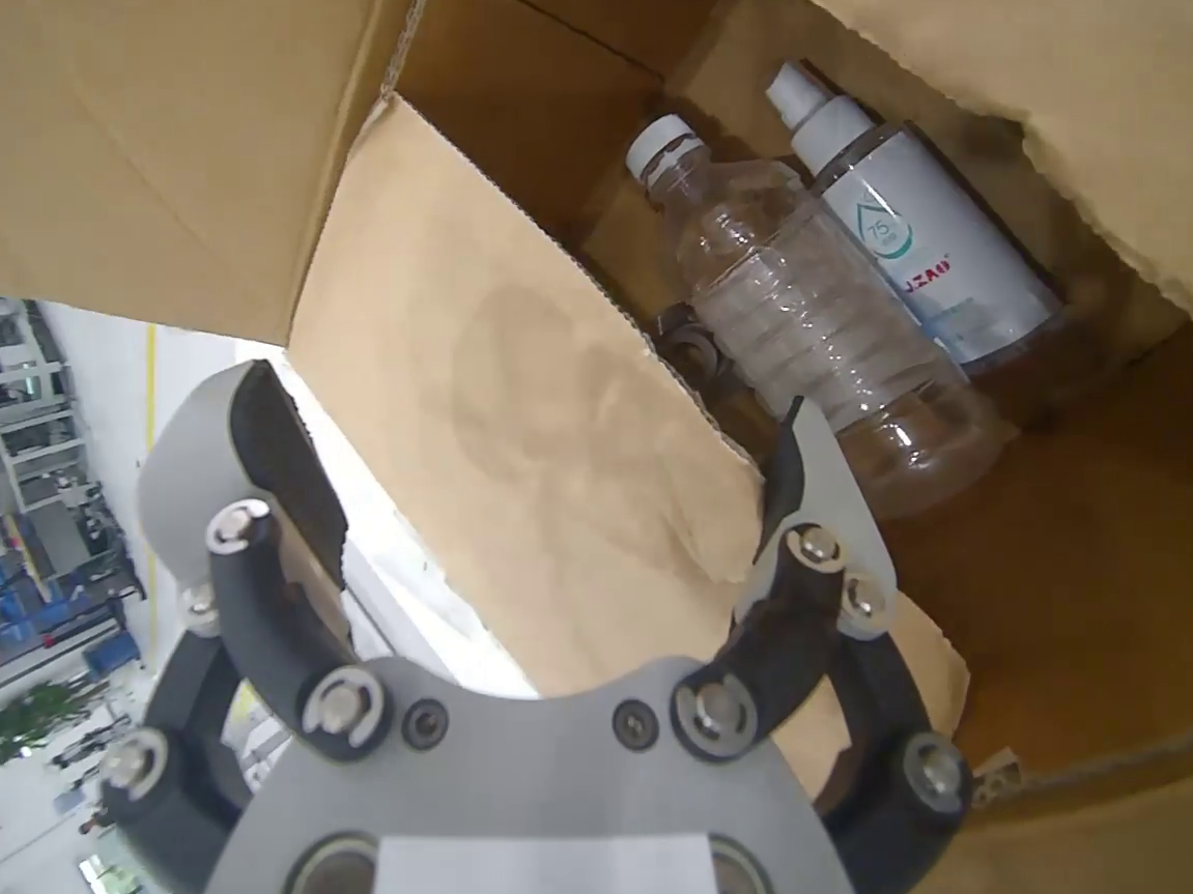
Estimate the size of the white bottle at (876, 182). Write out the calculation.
Real size ~ 14.0 cm
Edge pixels: (779, 71), (1024, 350)
Size in the image = sqrt((1024 - 779)**2 + (350 - 71)**2) = 371 px
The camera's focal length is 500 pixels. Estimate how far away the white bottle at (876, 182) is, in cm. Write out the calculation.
Distance = focal length * real size / size in the image = 500 * 14.0 / 371 = 18.9 cm
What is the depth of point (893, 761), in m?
0.06
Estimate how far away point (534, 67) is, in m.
0.20
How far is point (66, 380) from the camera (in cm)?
367.6
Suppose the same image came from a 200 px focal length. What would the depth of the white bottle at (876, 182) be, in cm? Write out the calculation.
Distance = focal length * real size / size in the image = 200 * 14.0 / 371 = 7.5 cm
